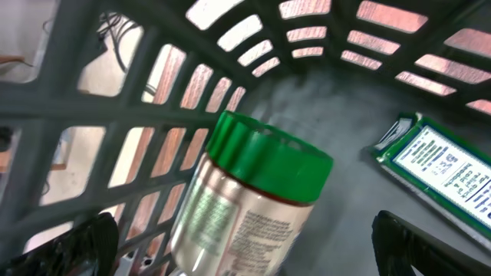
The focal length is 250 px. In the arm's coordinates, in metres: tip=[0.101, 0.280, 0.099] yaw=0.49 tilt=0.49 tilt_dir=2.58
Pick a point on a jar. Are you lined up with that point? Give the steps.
Jar: at (261, 173)
Going straight down, the gripper lands at: (252, 214)
Gap right in the image ≈ 0.004 m
Gap up in the image ≈ 0.018 m
Image right, in the arm's axes = (cos(yaw), sin(yaw)) = (cos(0.49), sin(0.49)) = (0.882, 0.471)
Image up, in the arm's axes = (-sin(yaw), cos(yaw)) = (-0.471, 0.882)
Move = gap right * image right + gap up * image up = 0.004 * (0.882, 0.471) + 0.018 * (-0.471, 0.882) = (-0.005, 0.018) m
Goal = tip + move = (0.101, 0.280) + (-0.005, 0.018) = (0.096, 0.298) m
Distance to move = sqrt((-0.005)^2 + 0.018^2) = 0.019 m
Lined up (within 0.02 m)? 0.019 < 0.02, so yes
